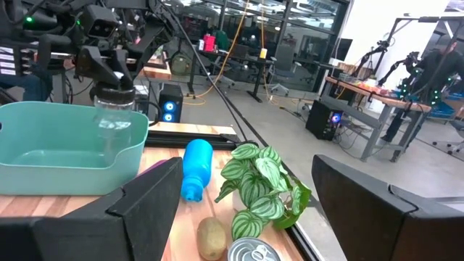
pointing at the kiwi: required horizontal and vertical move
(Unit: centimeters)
left 4.0 centimetres, then down 24.0 centimetres
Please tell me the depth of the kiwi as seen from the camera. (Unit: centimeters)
37.2 centimetres
